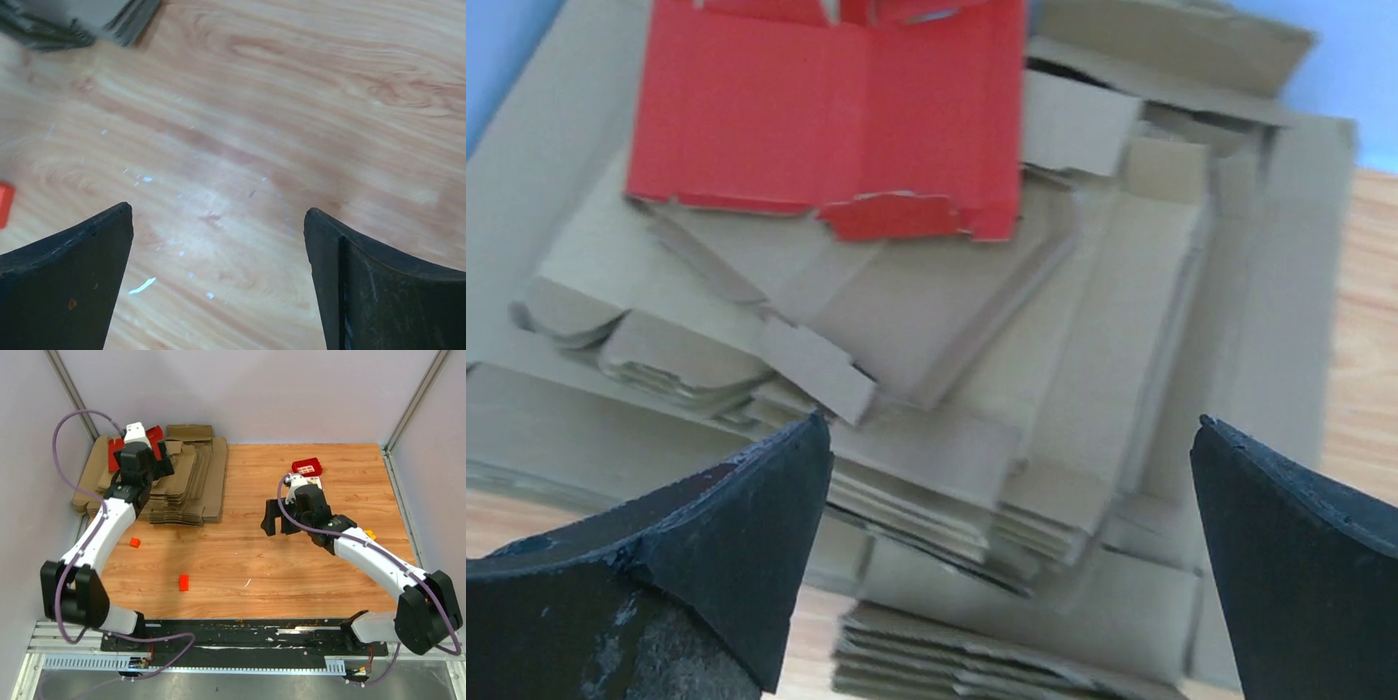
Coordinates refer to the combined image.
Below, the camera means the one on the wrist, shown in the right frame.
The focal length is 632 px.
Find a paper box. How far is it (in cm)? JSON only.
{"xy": [827, 110], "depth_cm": 37.6}
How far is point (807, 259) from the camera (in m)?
0.352
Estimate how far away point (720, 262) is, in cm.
34.4
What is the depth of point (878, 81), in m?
0.380
